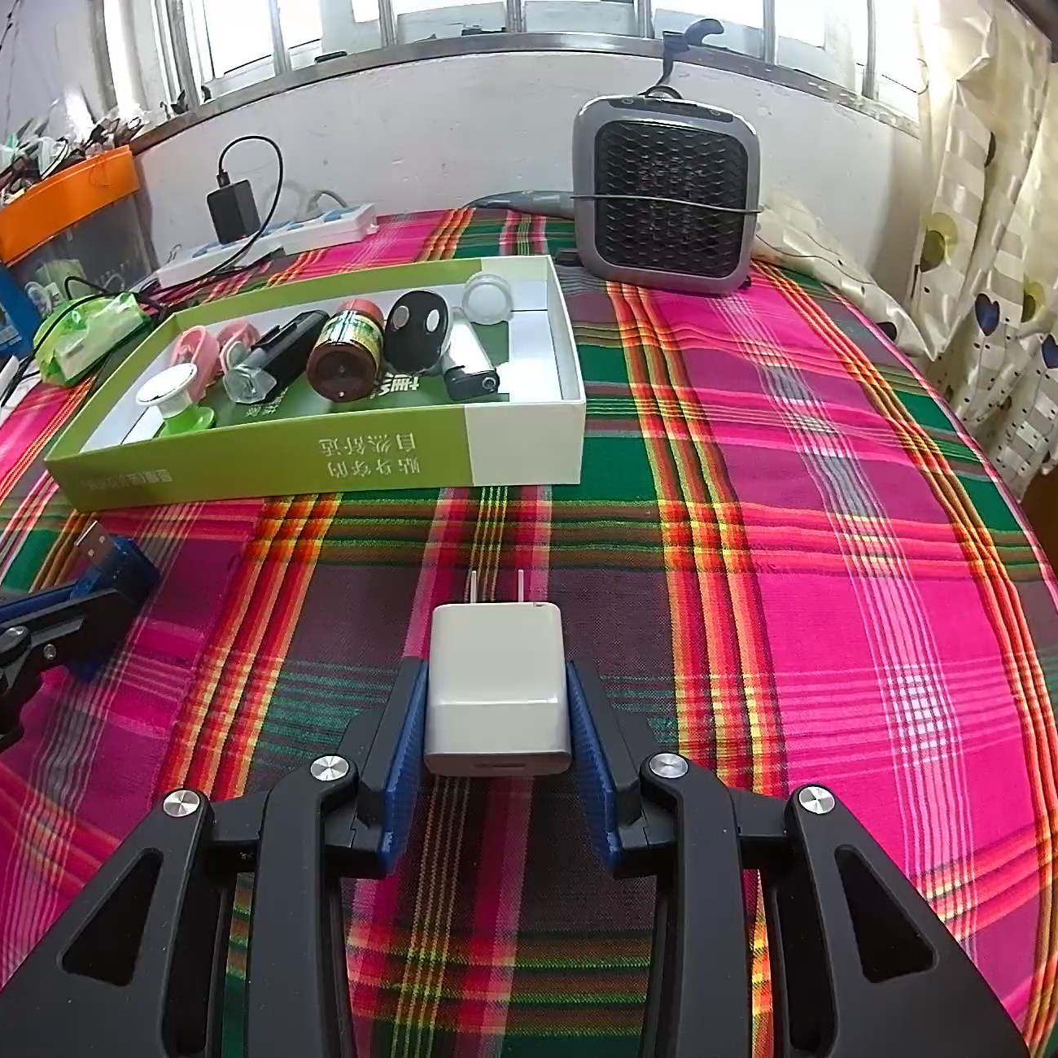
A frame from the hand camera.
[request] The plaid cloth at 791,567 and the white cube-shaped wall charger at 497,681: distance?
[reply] About 10.7 centimeters
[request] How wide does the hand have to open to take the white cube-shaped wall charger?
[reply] About 3.1 centimeters
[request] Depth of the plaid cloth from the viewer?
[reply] About 14.5 centimeters
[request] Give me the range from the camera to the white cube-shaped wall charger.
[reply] About 10.9 centimeters
